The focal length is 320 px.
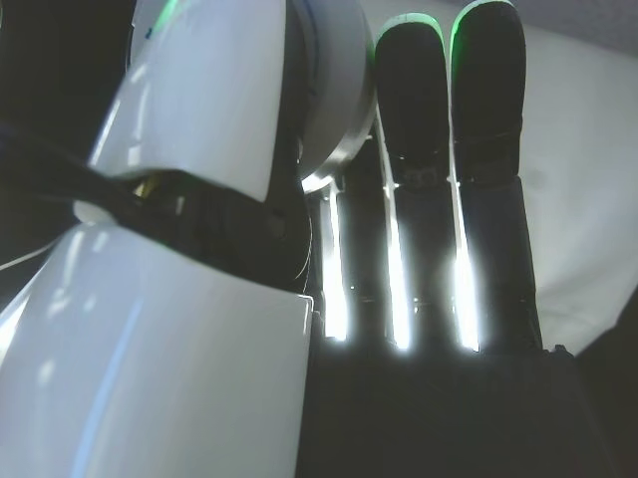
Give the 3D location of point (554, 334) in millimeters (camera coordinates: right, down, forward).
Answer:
(229, 98, 324)

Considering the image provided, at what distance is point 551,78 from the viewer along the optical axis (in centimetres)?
27.4

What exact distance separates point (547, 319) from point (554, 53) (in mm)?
258

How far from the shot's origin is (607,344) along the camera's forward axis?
30.2 centimetres

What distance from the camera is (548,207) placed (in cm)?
29.6

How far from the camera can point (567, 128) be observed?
0.28 m

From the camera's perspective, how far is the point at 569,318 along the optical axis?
314 millimetres

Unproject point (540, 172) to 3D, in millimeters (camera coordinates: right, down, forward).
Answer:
(191, -66, 292)

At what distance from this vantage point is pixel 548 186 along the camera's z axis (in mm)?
292

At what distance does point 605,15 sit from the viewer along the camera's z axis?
247 mm

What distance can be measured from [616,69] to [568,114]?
1.95 inches

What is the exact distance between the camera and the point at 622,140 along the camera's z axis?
266 mm

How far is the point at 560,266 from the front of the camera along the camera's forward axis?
30.5 cm

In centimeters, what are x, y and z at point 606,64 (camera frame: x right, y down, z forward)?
(23.2, -15.5, 25.9)
